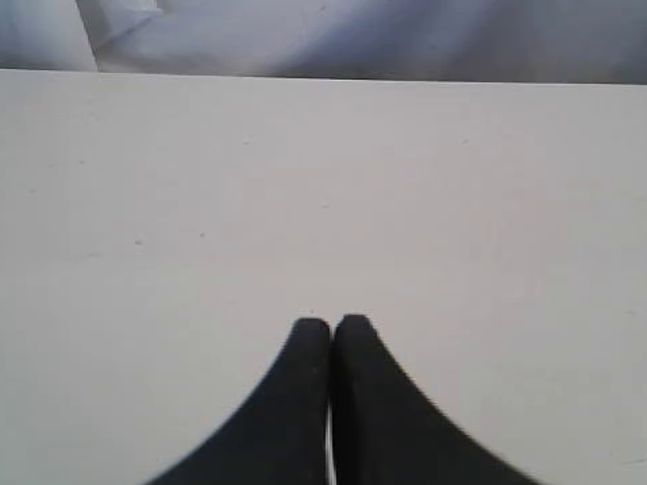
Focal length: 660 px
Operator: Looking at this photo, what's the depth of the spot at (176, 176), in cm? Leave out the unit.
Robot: 53
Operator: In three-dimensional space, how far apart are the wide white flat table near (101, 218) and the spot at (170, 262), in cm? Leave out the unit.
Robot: 8
